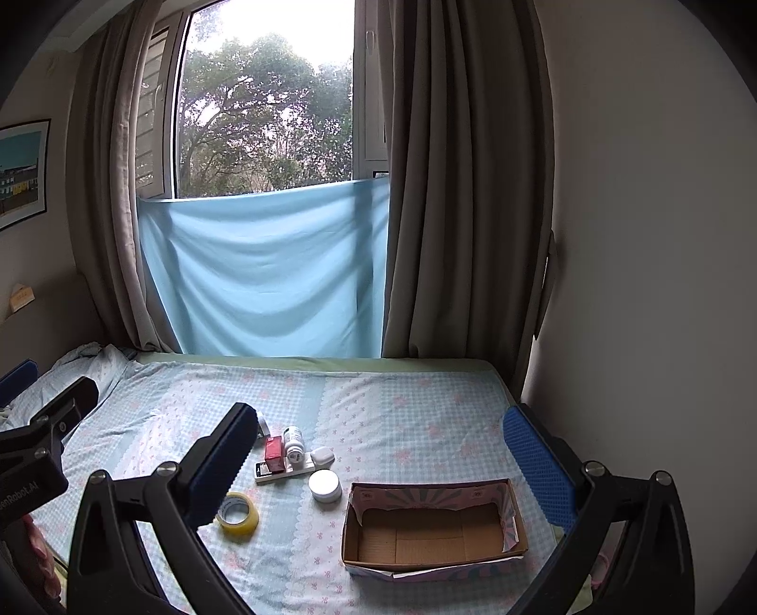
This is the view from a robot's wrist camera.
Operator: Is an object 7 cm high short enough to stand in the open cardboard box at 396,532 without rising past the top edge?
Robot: Yes.
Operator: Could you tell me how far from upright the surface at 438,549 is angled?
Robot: 86°.
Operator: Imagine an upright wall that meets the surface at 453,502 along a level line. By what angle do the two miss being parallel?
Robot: 7°.
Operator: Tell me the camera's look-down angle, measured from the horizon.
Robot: 26°.
